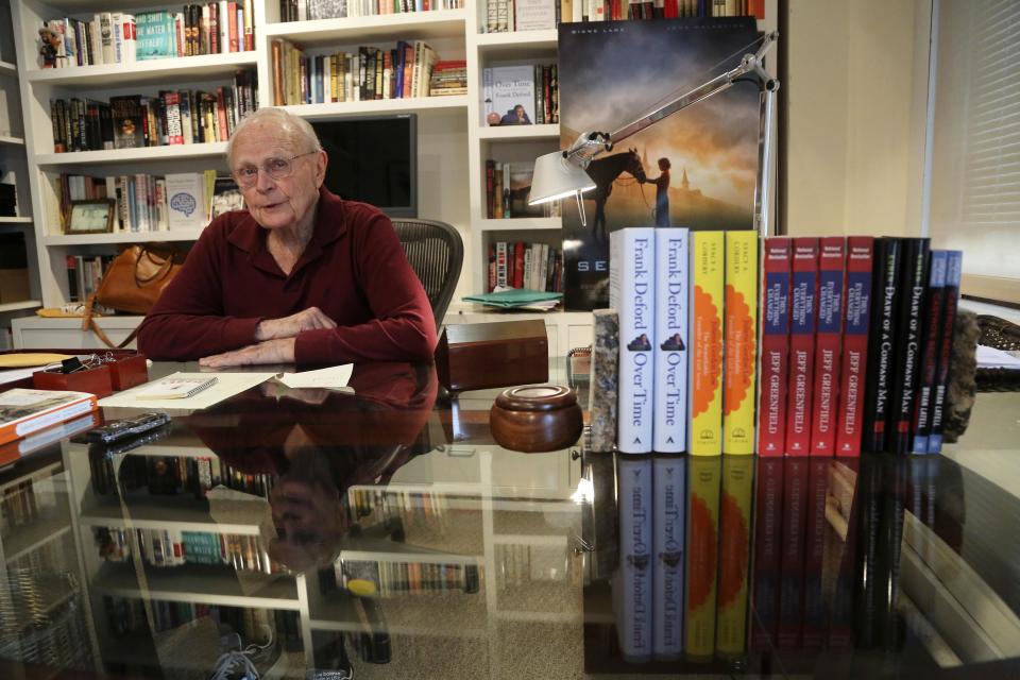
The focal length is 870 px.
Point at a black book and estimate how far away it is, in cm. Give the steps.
Pixel: (881, 343)
Edge pixels: (874, 449), (889, 237)
Size in pixels = √((889 − 874)² + (449 − 237)²) = 213 px
True size ≈ 23.2 cm
Distance from the camera = focal length × true size / size in pixels = 870 × 23.2 / 213 = 94.8 cm
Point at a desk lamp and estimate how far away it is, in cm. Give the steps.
Pixel: (594, 143)
Edge pixels: (532, 182), (775, 103)
Size in pixels = √((775 − 532)² + (182 − 103)²) = 256 px
True size ≈ 40.9 cm
Distance from the camera = focal length × true size / size in pixels = 870 × 40.9 / 256 = 139.0 cm
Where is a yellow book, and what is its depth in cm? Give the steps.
Pixel: (707, 342)
Edge pixels: (707, 232), (707, 455)
Size in pixels = 455 − 232 = 223 px
True size ≈ 24.6 cm
Distance from the camera = focal length × true size / size in pixels = 870 × 24.6 / 223 = 96.0 cm
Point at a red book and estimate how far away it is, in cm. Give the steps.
Pixel: (855, 344)
Edge pixels: (847, 455), (862, 236)
Size in pixels = √((862 − 847)² + (455 − 236)²) = 220 px
True size ≈ 23.9 cm
Distance from the camera = focal length × true size / size in pixels = 870 × 23.9 / 220 = 94.5 cm
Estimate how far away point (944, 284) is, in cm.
93.4
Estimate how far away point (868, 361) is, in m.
0.950
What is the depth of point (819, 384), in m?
0.948
